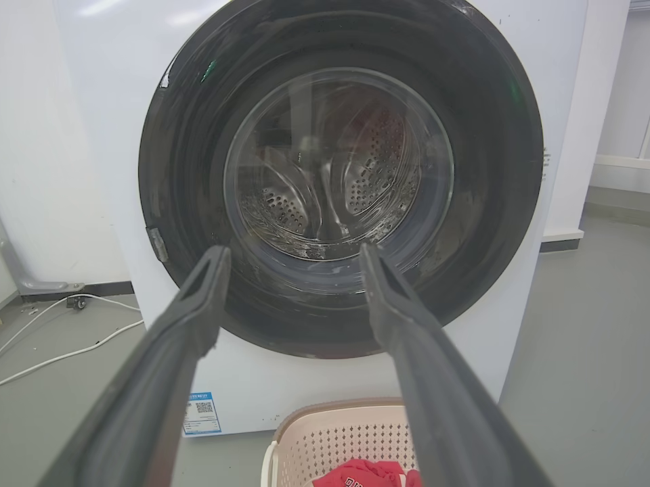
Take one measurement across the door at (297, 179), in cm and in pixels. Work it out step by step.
True size ≈ 48.6 cm
Opposite edges: (139, 179), (540, 179)
Size in the image = 540 - 139 = 401 px
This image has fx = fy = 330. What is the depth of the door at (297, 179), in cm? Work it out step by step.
Distance = focal length × true size / size in the image = 330 × 48.6 / 401 = 40.0 cm
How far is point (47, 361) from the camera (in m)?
0.897
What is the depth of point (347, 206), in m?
0.500
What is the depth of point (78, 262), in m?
1.115
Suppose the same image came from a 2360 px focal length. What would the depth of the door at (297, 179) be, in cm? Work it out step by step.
Distance = focal length × true size / size in the image = 2360 × 48.6 / 401 = 286.0 cm
